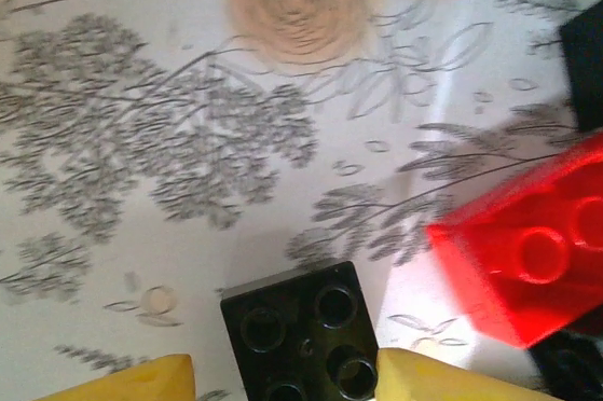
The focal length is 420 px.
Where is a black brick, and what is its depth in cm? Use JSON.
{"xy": [300, 361], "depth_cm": 9.3}
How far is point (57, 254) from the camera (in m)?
0.108
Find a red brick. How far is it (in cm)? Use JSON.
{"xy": [537, 257], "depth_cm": 9.7}
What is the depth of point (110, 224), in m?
0.110
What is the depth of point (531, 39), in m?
0.122
